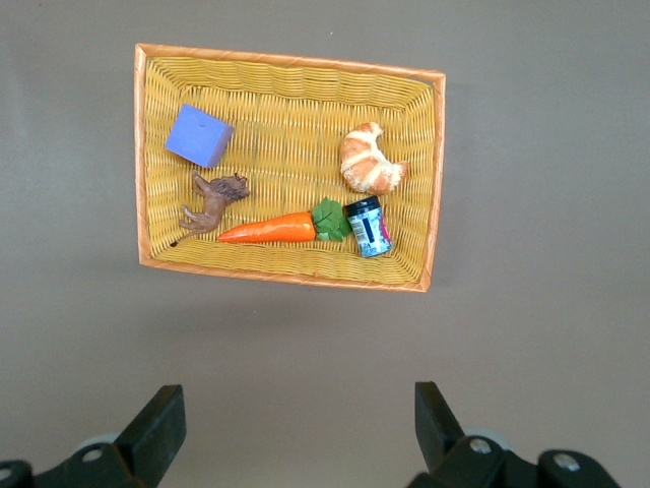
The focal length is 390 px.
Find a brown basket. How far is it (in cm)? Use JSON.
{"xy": [291, 107], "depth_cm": 55.4}
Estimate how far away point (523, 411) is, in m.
0.612
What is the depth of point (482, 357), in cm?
60.1
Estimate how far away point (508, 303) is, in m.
0.591
